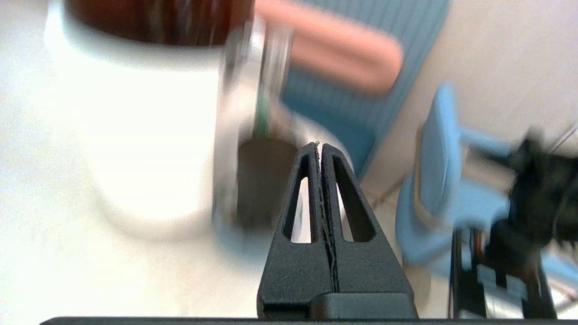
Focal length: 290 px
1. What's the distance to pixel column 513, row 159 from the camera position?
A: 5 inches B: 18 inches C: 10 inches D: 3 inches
B
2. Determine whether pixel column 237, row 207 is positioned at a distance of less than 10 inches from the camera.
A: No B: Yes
A
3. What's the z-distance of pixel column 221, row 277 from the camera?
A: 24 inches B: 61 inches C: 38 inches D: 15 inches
D
